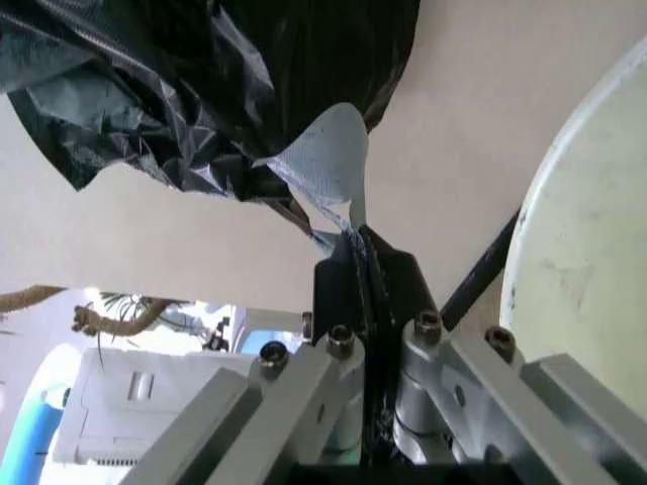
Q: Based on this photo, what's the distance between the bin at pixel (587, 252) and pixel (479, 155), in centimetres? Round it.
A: About 24 cm
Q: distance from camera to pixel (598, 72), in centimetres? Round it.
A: About 39 cm
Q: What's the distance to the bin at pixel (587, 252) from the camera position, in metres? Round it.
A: About 0.25 m
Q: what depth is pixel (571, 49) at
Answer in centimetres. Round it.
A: About 37 cm
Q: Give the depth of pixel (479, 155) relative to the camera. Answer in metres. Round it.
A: About 0.46 m
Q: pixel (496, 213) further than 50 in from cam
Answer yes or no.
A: No
